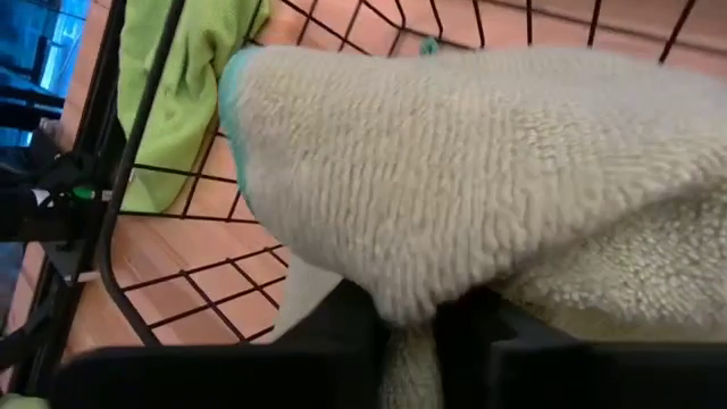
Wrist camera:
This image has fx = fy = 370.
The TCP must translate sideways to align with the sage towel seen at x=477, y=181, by 1.1cm right.
